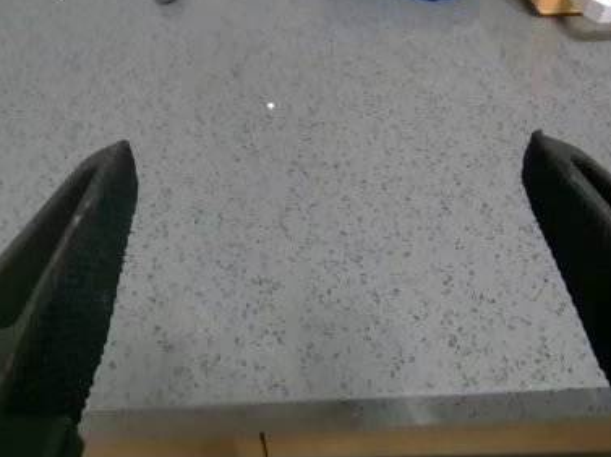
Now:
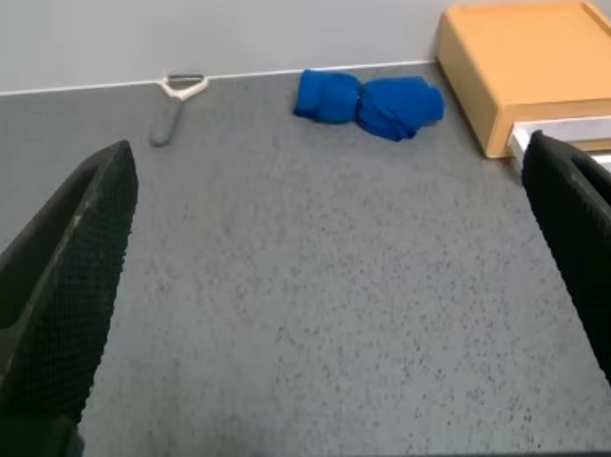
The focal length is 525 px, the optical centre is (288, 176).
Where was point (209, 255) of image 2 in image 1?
[214, 96]
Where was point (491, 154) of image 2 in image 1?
[544, 10]
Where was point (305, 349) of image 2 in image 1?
[322, 181]
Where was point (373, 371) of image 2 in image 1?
[403, 204]
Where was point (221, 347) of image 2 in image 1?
[222, 178]
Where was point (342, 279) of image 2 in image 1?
[368, 119]
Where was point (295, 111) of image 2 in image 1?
out of view
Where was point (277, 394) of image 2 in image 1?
[287, 223]
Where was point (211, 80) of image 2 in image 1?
out of view
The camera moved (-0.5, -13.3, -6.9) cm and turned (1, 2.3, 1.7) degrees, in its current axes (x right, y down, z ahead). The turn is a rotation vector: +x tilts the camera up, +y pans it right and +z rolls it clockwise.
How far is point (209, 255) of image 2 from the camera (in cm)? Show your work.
Same point in image 1: (214, 96)
Lens distortion: small
With the camera's turn undone = (214, 96) rotated by (-1, -2.3, -1.7) degrees = (190, 107)
Shift in y = 107 - 255 = -148 px
Pixels from centre = 107 - 176 = -69 px
Depth = (focal length * move down - pixels from centre * move ahead) / shift = (525 * (-13.3) - (-69) * (-6.9)) / (-148) = (-6982.5 - 476.1) / (-148) = -7458.6 / (-148) = 50.4 cm
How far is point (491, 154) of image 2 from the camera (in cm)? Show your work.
Same point in image 1: (544, 10)
Lens distortion: small
With the camera's turn undone = (544, 10) rotated by (-1, -2.3, -1.7) degrees = (512, 16)
Shift in y = 16 - 154 = -138 px
Pixels from centre = 16 - 176 = -160 px
Depth = (focal length * move down - pixels from centre * move ahead) / shift = (525 * (-13.3) - (-160) * (-6.9)) / (-138) = (-6982.5 - 1104) / (-138) = -8086.5 / (-138) = 58.6 cm
